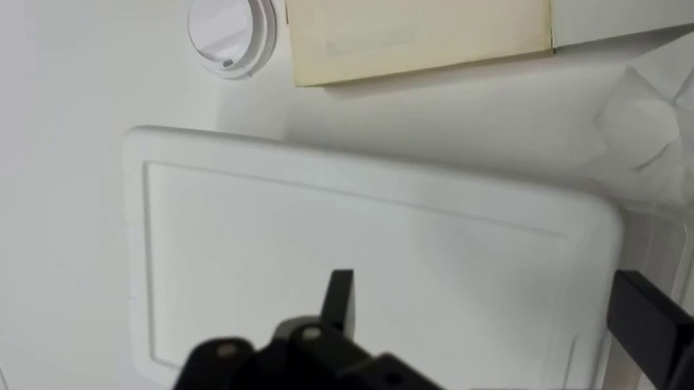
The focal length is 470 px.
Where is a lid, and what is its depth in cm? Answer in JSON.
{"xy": [230, 23], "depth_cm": 39.3}
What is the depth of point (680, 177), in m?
0.262
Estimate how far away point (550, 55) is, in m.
0.315
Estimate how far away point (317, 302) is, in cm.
30.0
